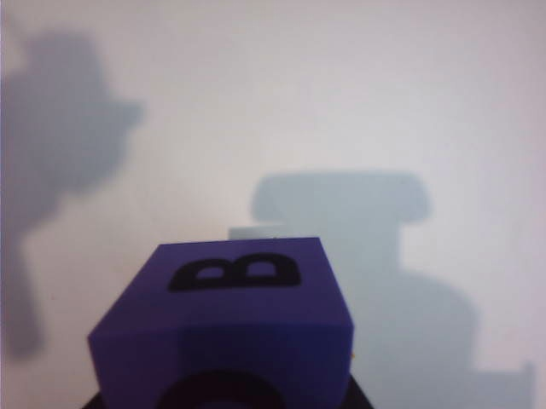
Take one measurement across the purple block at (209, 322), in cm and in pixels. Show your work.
True size ≈ 5.1 cm
Edge pixels: (99, 322), (352, 322)
Apparent size = 352 − 99 = 253 px
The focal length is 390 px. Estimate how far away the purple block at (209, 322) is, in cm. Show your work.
Depth = focal length × true size / apparent size = 390 × 5.1 / 253 = 7.9 cm
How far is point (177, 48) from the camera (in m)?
0.22
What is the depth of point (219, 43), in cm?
21.6
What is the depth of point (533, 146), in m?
0.19
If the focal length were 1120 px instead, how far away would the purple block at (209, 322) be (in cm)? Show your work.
Depth = focal length × true size / apparent size = 1120 × 5.1 / 253 = 22.6 cm
